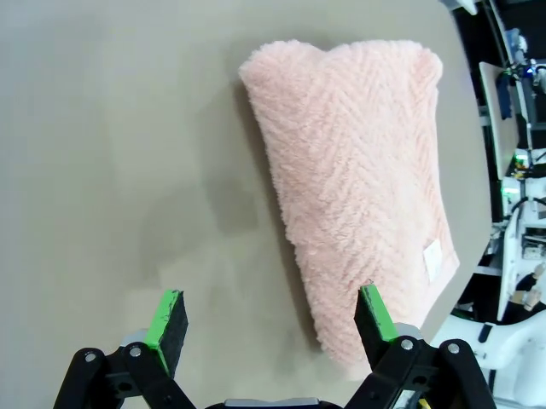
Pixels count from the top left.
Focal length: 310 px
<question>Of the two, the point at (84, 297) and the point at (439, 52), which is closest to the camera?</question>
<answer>the point at (84, 297)</answer>
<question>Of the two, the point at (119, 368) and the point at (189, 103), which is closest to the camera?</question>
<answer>the point at (119, 368)</answer>
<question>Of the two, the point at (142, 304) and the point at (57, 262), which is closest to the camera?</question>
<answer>the point at (57, 262)</answer>
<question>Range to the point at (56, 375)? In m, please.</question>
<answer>about 0.126 metres</answer>
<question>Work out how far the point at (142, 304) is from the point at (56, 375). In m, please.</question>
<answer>about 0.071 metres</answer>
